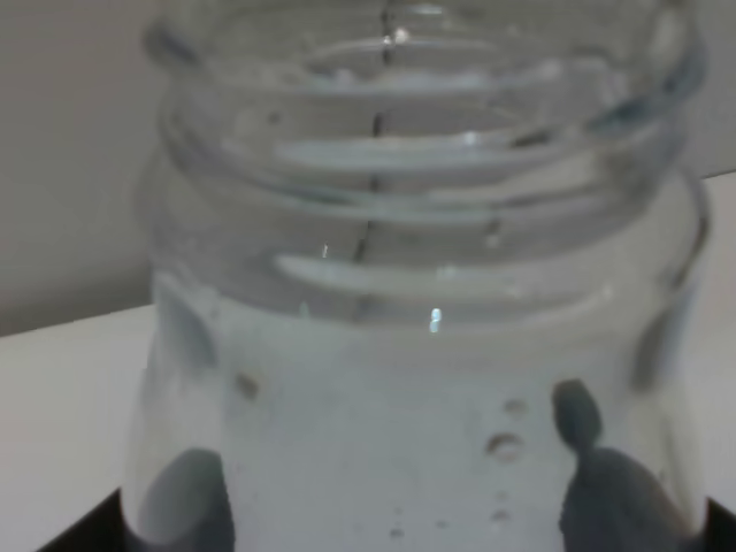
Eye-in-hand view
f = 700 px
[INFO] point column 143, row 28 camera depth: 27 cm.
